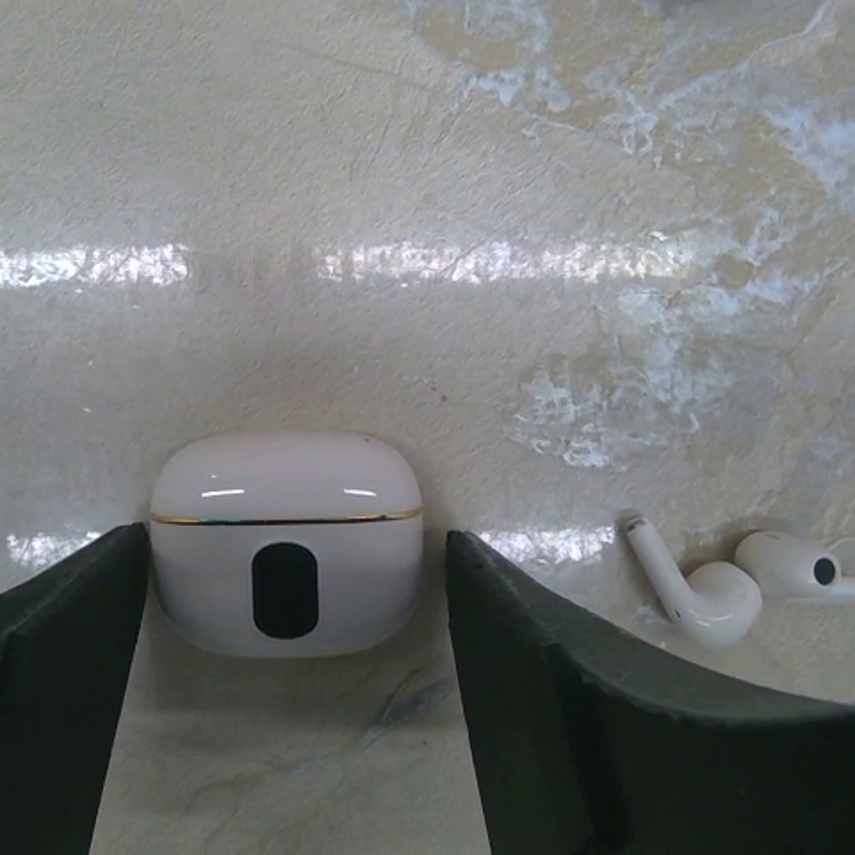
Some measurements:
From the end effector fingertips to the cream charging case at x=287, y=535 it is 2.2 cm.
